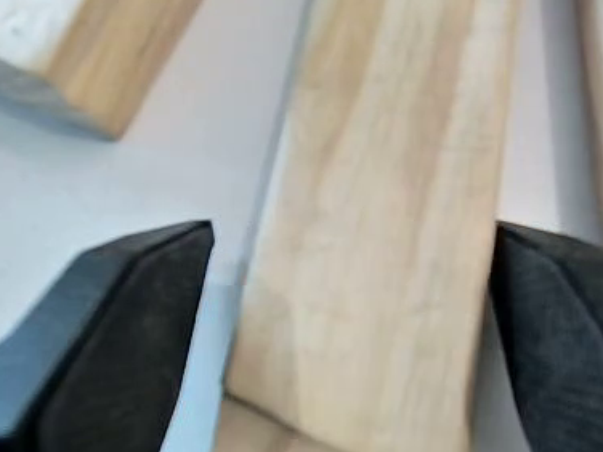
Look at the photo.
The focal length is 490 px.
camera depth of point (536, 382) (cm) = 8
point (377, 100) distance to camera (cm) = 9
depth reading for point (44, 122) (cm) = 12
